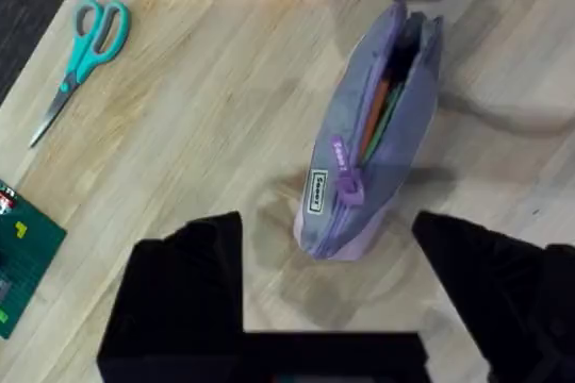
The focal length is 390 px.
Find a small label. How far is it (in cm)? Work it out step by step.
Position in the image: (319, 175)
Endpoints: (315, 214), (319, 170)
Apparent span = √((319 - 315)² + (214 - 170)²) = 44 px
Actual span ≈ 3.7 cm
Distance from the camera = focal length · actual span / apparent span = 390 · 3.7 / 44 = 32.8 cm
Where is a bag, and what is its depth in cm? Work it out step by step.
Position in the image: (383, 104)
Endpoints: (325, 115), (414, 154)
Apparent span = √((414 - 325)² + (154 - 115)²) = 97 px
Actual span ≈ 7.6 cm
Distance from the camera = focal length · actual span / apparent span = 390 · 7.6 / 97 = 30.6 cm
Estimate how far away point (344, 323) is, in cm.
38.1
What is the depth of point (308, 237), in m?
0.346
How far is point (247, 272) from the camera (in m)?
0.409
